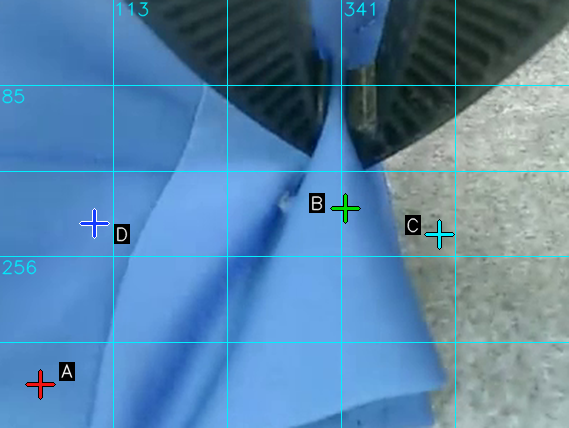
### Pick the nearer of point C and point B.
point B

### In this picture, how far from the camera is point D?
15.0 cm

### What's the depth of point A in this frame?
13.2 cm

